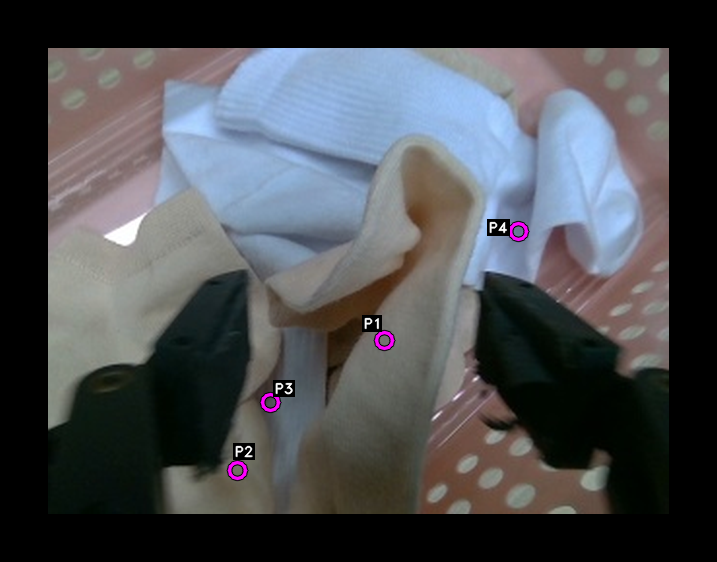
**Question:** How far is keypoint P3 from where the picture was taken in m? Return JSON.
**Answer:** {"estimate_m": 0.148}

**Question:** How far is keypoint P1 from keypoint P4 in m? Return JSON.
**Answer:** {"estimate_m": 0.118}

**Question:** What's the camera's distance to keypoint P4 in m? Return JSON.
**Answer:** {"estimate_m": 0.176}

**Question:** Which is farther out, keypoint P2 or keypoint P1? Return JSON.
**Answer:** {"estimate": "keypoint P2"}

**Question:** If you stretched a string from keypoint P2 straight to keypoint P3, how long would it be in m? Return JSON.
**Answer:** {"estimate_m": 0.025}

